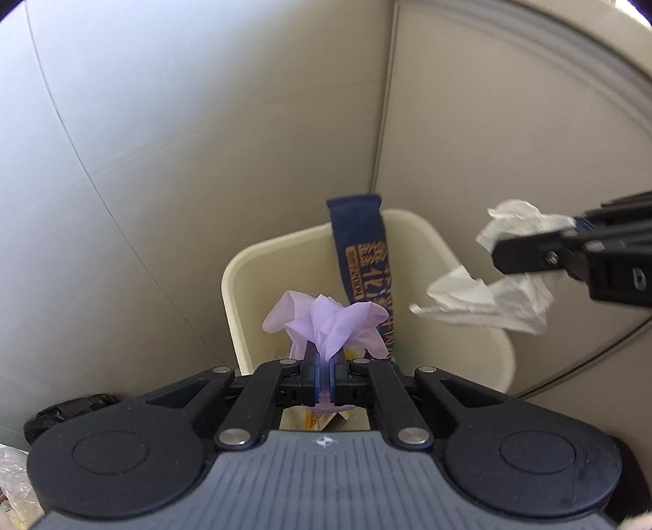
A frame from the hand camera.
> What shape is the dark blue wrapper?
It is a long, narrow rectangle.
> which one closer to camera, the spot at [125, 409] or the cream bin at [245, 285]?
Between the spot at [125, 409] and the cream bin at [245, 285], the lens is nearest to the spot at [125, 409].
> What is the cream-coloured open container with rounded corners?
It is a bin with some waste in it.
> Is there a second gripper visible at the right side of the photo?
Yes, there is.
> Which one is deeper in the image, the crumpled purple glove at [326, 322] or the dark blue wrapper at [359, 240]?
For the dark blue wrapper at [359, 240] versus the crumpled purple glove at [326, 322], the deeper object is the dark blue wrapper.
